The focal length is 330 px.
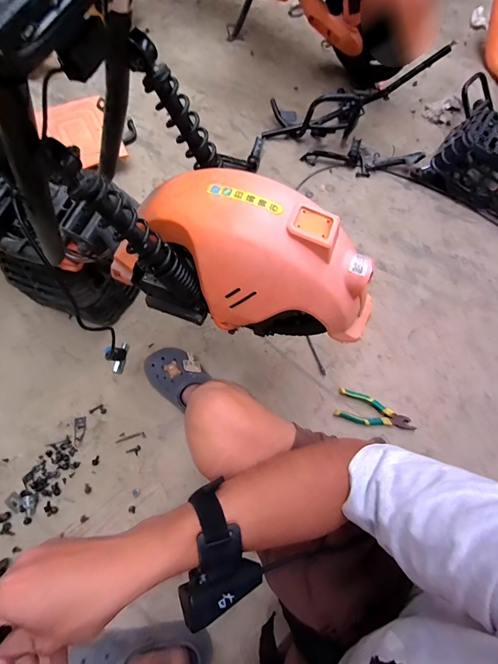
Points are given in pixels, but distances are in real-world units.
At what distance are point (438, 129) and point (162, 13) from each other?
128.5 cm

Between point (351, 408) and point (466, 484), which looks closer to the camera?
point (466, 484)

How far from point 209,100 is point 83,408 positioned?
1185mm

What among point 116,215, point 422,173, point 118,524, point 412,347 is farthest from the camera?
point 422,173

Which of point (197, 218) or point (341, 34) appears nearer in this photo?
point (197, 218)

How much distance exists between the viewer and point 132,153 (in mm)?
1118

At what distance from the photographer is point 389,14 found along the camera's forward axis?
1087 mm

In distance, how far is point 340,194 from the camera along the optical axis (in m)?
1.076

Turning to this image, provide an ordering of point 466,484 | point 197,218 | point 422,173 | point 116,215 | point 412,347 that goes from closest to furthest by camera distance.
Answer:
point 466,484, point 116,215, point 197,218, point 412,347, point 422,173

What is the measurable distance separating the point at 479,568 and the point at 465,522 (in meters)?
0.026

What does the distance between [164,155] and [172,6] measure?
92.8 cm

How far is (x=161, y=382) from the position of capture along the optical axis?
76.7 cm

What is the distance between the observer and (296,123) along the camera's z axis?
111.1 centimetres

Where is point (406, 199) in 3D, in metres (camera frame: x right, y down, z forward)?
(0.527, -0.444, 1.091)

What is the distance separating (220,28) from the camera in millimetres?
1407

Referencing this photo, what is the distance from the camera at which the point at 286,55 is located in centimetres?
133.6

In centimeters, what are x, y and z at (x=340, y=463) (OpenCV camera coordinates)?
(8.5, 12.2, 30.3)

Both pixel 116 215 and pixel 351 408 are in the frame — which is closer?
pixel 116 215

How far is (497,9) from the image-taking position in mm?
1338

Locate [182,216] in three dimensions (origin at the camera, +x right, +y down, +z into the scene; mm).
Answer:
(-90, -157, 445)

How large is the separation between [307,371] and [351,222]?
20.22 inches

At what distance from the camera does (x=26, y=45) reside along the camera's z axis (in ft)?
0.821

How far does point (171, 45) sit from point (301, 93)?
611 millimetres
